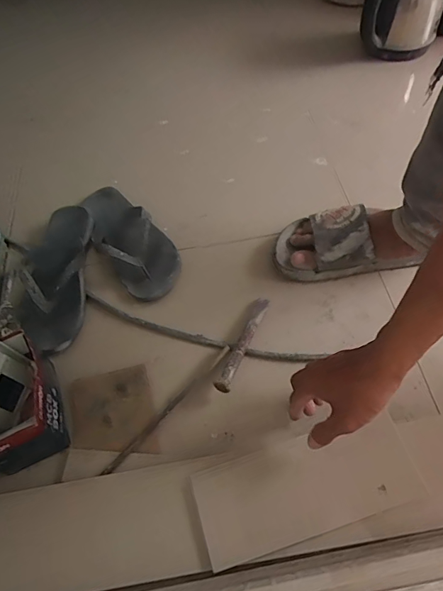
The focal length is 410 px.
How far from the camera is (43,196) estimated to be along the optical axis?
44.07 inches

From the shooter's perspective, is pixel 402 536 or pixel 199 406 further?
pixel 199 406

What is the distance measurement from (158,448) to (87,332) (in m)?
0.207

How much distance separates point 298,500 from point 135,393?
0.805ft

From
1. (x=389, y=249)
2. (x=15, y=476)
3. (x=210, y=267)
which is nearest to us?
(x=15, y=476)

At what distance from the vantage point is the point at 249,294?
2.063ft

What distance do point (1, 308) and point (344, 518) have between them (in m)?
0.559

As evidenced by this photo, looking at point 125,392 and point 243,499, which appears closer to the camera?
point 243,499

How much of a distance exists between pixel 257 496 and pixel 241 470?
33 millimetres

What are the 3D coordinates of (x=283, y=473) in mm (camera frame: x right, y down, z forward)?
(71, 206, 478)

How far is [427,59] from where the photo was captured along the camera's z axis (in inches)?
36.13

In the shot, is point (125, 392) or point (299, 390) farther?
point (125, 392)

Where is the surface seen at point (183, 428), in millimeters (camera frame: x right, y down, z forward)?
(-48, 172, 534)

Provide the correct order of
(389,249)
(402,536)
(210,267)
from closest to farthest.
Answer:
1. (402,536)
2. (389,249)
3. (210,267)

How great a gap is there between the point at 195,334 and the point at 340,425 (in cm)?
25.9

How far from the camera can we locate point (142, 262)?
0.646 metres

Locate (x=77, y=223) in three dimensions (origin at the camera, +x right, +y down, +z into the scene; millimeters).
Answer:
(-243, -122, 703)

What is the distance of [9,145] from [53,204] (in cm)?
21.3

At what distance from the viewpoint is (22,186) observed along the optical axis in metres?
1.075

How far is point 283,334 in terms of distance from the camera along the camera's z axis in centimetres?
58.8

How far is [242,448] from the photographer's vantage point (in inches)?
19.57

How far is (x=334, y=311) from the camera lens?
604 millimetres

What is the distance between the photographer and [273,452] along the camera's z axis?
0.488 meters
